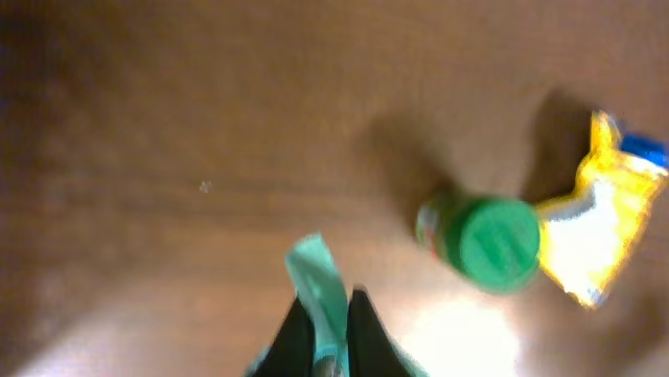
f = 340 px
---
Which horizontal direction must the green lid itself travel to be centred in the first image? left
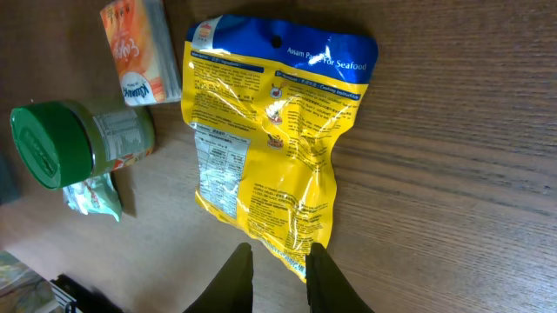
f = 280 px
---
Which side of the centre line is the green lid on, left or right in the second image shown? left
